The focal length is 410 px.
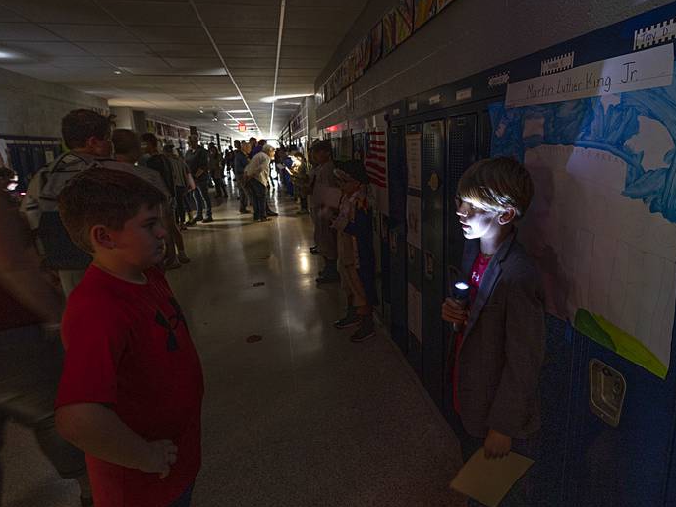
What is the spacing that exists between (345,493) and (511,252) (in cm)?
145

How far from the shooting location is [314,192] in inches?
164

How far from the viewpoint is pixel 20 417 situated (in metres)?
1.54

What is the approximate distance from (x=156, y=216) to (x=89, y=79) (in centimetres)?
913

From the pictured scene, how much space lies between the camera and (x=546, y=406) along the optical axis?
1.40 m

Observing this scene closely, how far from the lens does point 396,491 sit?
1.94 metres

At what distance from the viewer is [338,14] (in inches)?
167

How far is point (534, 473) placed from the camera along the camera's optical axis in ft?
4.97

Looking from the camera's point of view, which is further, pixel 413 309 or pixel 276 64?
pixel 276 64

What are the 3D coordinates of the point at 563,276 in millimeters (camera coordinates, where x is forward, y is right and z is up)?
(1285, 723, -74)

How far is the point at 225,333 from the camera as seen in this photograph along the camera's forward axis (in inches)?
145

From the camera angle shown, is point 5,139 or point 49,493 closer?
point 49,493

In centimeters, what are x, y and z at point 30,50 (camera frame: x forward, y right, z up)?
(593, -432, 286)

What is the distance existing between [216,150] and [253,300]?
8879 millimetres

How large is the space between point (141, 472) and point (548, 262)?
1.35 m

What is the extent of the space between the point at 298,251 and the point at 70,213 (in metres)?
5.34

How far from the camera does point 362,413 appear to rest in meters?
2.52

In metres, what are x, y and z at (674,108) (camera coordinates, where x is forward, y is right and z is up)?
(0.86, 0.73, 0.31)

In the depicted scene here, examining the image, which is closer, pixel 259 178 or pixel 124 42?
pixel 124 42

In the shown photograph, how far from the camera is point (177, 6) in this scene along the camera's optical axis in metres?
3.92

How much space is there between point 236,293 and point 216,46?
340cm

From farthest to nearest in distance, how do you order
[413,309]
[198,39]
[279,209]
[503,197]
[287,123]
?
[287,123]
[279,209]
[198,39]
[413,309]
[503,197]

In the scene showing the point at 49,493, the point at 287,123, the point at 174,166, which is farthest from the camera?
the point at 287,123
